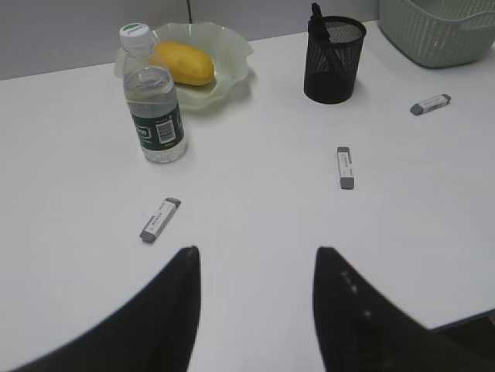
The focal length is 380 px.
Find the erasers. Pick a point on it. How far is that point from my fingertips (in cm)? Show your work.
Where the fingertips would meet: pixel (255, 273), depth ≈ 12.0 cm
Erasers: pixel (160, 219), depth ≈ 43.0 cm
Ahead = object depth - fingertip depth = 43.0 - 12.0 = 31.0 cm
Right of the fingertips ≈ -10.1 cm
Down from the fingertips ≈ 2.1 cm
Straight-line distance = √(ahead² + right² + down²) = √(31.0² + (-10.1)² + 2.1²) = 32.7 cm
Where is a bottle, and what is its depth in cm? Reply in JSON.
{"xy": [155, 108], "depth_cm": 44.3}
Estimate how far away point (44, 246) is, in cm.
42.1
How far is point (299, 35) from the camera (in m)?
0.739
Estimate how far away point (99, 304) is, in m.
0.374
